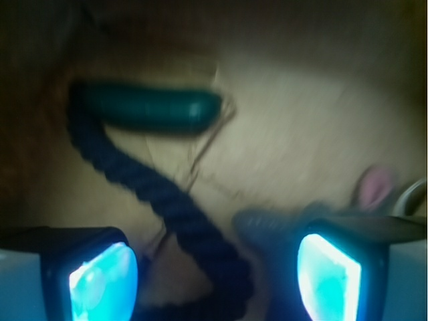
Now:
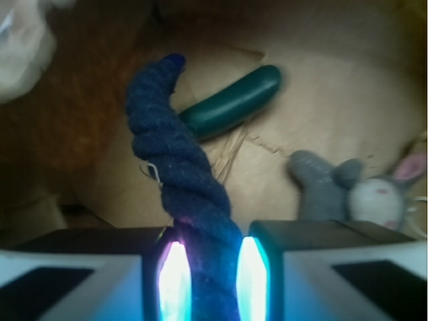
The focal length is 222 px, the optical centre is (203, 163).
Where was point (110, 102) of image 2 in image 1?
[40, 127]
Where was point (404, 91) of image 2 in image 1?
[410, 124]
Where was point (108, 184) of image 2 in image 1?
[40, 223]
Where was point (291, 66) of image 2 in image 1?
[260, 86]
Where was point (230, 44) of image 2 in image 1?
[185, 55]
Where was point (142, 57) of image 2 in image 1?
[81, 71]
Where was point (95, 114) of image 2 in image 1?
[21, 143]
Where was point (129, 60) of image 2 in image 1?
[62, 76]
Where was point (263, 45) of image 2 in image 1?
[226, 57]
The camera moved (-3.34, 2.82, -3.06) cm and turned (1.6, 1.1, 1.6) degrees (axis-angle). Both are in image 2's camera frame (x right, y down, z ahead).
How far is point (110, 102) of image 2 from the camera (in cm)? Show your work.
Match in image 1: (40, 127)
Lens distortion: too large to triangulate
Estimated depth ≈ 15.4 cm
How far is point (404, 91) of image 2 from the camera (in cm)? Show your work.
Match in image 1: (410, 124)
Lens distortion: too large to triangulate
Estimated depth ≈ 13.2 cm
